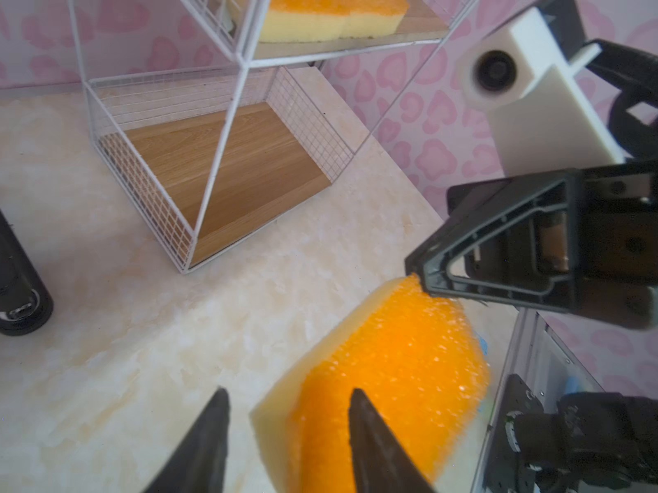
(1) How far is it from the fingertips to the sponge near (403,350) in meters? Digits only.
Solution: 0.055
